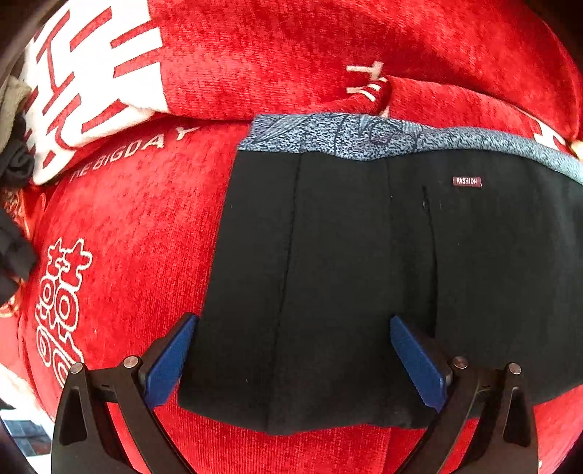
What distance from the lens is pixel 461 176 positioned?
9.2cm

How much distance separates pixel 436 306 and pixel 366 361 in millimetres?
40

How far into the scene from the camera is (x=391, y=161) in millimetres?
115

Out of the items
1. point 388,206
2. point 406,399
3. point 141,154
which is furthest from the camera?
point 141,154

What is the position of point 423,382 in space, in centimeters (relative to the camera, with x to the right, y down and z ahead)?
(4.7, 4.9, 6.1)

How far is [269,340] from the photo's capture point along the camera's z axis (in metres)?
0.091

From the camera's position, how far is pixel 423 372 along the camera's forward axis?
0.063m

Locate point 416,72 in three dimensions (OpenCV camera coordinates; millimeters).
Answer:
(106, -150, 127)

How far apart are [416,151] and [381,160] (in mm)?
23

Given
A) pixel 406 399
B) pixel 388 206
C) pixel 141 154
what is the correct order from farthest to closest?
pixel 141 154 > pixel 388 206 > pixel 406 399

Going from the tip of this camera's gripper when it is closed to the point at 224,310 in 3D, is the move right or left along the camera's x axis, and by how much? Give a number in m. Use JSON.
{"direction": "left", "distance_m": 0.031}

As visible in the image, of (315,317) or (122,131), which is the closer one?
(315,317)

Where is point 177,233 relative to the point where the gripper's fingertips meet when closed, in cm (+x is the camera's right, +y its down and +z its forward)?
(-7.6, -4.4, 0.5)

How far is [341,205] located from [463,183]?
0.070 m

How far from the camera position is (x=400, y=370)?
0.084 metres

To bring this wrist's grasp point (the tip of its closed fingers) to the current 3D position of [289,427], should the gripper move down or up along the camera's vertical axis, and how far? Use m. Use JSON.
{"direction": "down", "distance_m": 0.045}

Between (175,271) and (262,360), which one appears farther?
(175,271)

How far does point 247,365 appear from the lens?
8.7 centimetres

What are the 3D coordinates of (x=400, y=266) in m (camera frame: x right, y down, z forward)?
(0.051, 0.009, 0.098)

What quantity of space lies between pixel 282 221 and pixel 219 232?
0.108 feet

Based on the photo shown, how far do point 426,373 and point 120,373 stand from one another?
0.355 ft

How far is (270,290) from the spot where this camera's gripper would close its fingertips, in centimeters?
3.7

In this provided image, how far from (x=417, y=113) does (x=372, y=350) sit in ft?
0.549

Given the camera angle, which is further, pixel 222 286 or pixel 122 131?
pixel 122 131

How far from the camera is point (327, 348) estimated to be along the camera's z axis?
0.289 ft

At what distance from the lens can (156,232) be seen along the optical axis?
0.138 m

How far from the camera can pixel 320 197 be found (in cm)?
11.2
